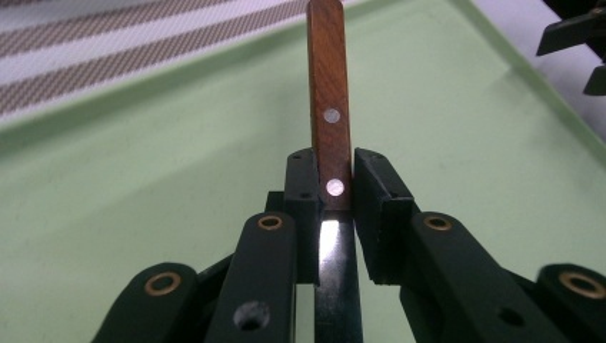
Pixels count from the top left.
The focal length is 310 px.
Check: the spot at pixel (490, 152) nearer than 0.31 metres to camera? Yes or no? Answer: Yes
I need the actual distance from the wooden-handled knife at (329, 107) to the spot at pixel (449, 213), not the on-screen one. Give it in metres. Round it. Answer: ~0.11 metres
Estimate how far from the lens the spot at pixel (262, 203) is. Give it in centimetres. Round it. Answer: ~13 centimetres
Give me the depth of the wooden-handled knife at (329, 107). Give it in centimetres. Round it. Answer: ~11 centimetres
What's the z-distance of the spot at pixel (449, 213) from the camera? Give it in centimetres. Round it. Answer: ~17 centimetres
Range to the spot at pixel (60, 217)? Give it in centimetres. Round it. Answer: ~10 centimetres
